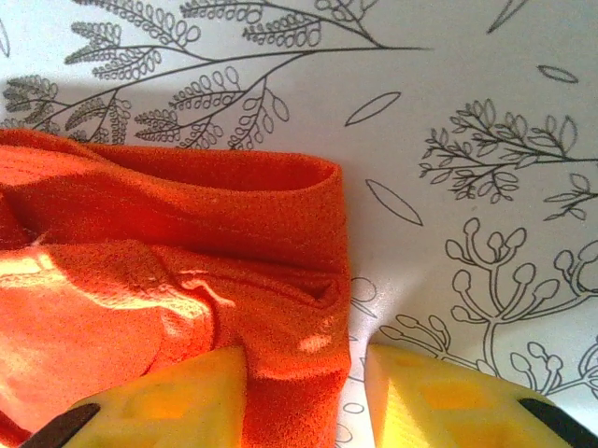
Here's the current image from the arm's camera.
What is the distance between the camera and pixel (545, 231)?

65 mm.

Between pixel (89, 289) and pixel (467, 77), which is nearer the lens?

Pixel (467, 77).

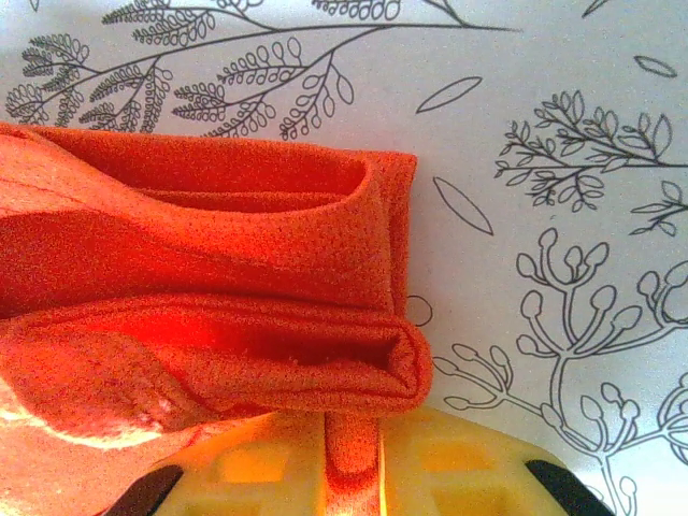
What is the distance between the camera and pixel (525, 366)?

80 mm.

